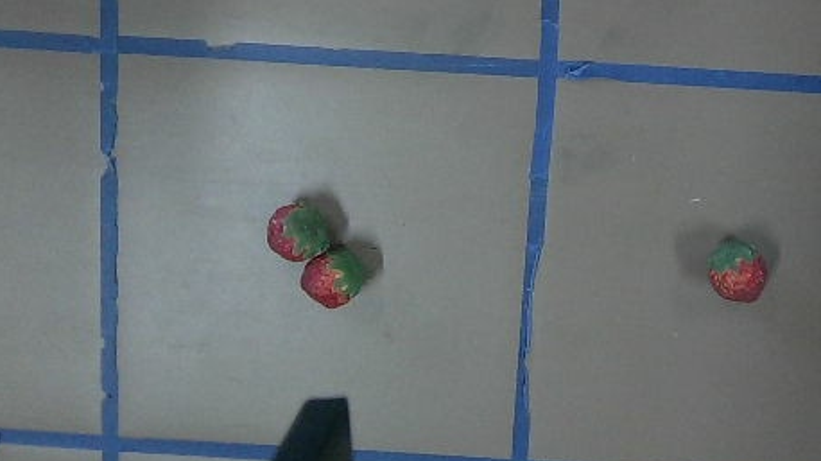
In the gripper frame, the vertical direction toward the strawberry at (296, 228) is down.
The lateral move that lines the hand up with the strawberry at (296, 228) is 5.7 inches left.
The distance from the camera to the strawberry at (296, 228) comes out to 17.6 inches.
